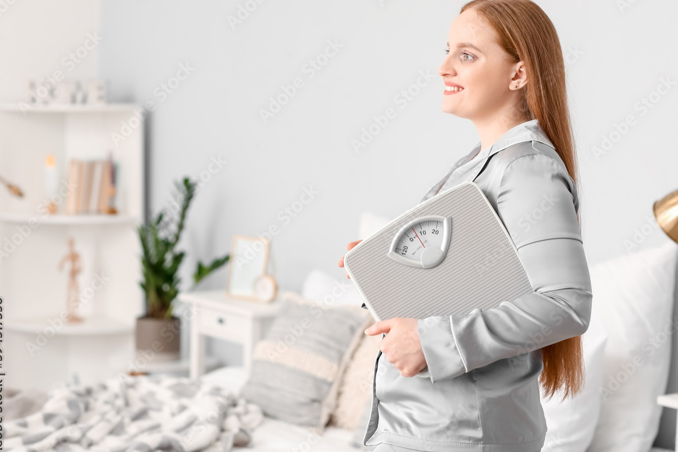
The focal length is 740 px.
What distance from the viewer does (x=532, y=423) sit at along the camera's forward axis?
1.04 meters

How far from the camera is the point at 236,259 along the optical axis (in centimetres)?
318

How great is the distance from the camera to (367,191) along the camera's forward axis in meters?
2.86

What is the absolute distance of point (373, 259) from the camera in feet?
3.33

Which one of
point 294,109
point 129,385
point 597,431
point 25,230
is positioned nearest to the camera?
point 597,431

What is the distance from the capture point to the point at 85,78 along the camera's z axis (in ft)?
14.1

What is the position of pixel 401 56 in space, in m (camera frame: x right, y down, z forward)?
(0.23, -0.62, 2.71)

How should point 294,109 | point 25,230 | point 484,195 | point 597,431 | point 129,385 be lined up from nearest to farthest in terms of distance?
point 484,195, point 597,431, point 129,385, point 294,109, point 25,230

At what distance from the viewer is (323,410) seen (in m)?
2.31

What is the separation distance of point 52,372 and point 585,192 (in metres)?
3.26

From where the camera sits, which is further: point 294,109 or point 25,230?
point 25,230

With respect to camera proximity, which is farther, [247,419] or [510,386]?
[247,419]

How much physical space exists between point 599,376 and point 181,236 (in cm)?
250

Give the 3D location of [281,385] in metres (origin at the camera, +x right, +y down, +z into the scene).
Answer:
(-0.18, 0.51, 2.35)

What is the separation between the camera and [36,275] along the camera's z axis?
13.4 feet

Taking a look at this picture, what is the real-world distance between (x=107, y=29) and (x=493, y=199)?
3743 millimetres

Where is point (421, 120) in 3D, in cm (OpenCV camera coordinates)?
(30, -38, 265)

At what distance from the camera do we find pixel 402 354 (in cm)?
97

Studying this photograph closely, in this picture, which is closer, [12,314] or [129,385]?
[129,385]

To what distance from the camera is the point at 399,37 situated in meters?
2.72

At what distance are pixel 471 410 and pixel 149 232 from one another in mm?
2930

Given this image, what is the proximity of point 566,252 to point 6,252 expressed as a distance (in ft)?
11.9

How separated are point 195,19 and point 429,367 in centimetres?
306
